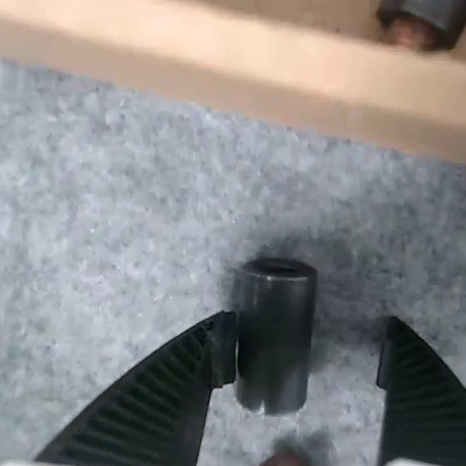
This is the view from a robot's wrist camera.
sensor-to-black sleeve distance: 106 mm
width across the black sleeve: 17 mm
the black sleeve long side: 36 mm
